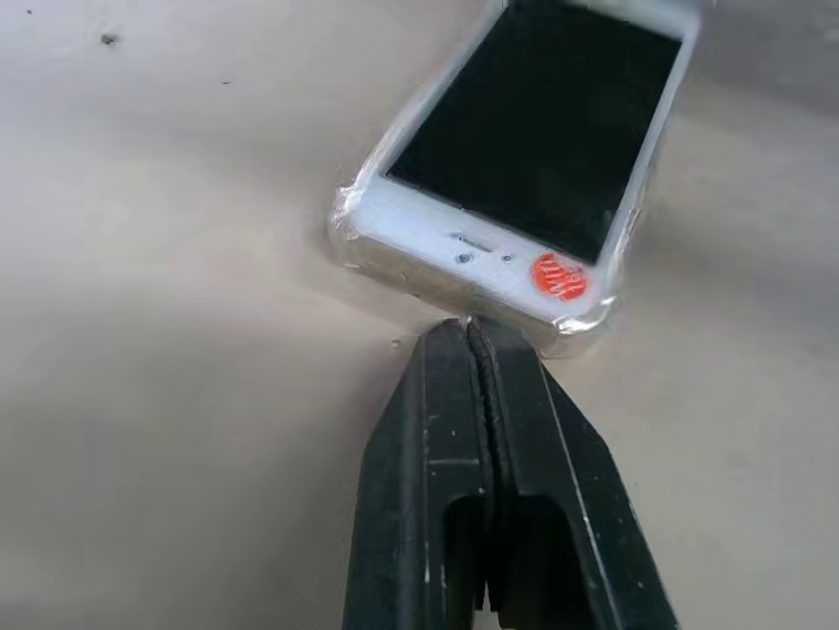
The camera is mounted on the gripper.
1. What distance is there between the white smartphone seen at (x=496, y=202) and the small red sticker seen at (x=560, y=278) in cm?
2.2 centimetres
2. Quick check: the small red sticker wider than 2.6 centimetres? (Y/N)
N
